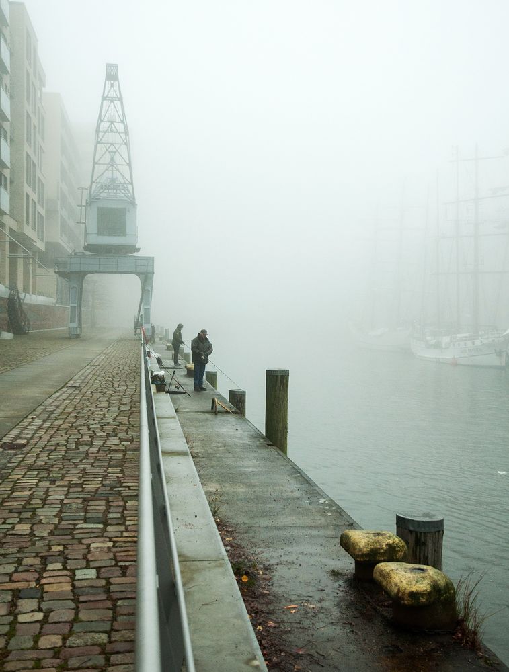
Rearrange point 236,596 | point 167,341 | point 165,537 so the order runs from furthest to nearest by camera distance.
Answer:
point 167,341 → point 236,596 → point 165,537

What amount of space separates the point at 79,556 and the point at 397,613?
246 centimetres

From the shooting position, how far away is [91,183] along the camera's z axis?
53500 millimetres

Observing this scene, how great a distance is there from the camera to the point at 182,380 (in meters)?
21.6

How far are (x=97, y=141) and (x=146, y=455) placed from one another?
200 feet

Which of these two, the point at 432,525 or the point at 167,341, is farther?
the point at 167,341

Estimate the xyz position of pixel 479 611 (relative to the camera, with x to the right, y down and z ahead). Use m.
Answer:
(3.16, 3.86, 9.24)

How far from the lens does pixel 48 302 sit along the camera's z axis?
5719cm

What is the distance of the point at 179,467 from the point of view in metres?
7.77

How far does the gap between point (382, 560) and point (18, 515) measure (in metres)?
3.34

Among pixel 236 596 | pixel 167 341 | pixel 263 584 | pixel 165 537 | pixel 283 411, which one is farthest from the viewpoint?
pixel 167 341

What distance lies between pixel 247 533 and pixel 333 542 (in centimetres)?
88

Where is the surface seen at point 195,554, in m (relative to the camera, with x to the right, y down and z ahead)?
(-0.47, 1.73, 5.22)

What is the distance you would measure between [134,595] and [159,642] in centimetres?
281

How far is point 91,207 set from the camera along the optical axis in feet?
168

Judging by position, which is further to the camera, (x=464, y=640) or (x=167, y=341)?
(x=167, y=341)

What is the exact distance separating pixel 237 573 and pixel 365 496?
478 inches

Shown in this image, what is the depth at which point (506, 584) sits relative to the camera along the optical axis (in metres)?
10.9

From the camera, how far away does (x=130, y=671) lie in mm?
3568

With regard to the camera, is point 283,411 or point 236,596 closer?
point 236,596

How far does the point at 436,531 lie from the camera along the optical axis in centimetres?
532

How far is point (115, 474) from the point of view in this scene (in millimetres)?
7805

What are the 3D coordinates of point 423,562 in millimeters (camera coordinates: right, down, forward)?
(1343, 1794, 5227)
